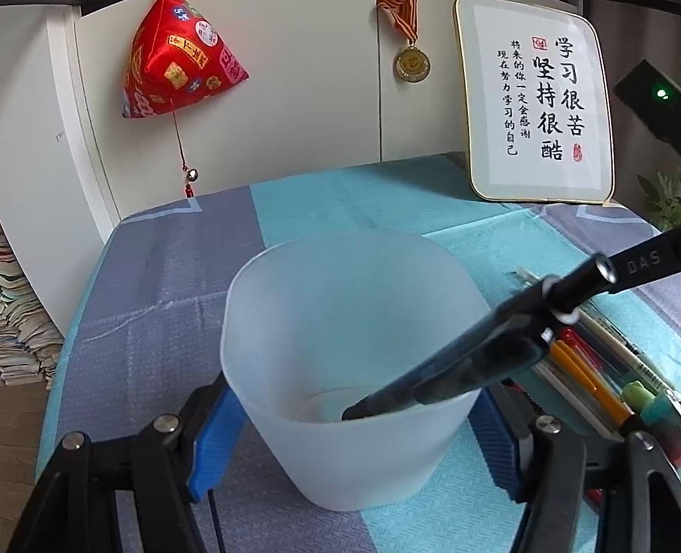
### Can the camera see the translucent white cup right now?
Yes

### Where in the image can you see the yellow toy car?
Yellow toy car not found

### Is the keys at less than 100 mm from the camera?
Not visible

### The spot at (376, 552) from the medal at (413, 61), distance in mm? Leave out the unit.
651

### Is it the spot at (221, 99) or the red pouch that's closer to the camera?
red pouch

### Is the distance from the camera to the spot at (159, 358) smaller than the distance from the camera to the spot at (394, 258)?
No

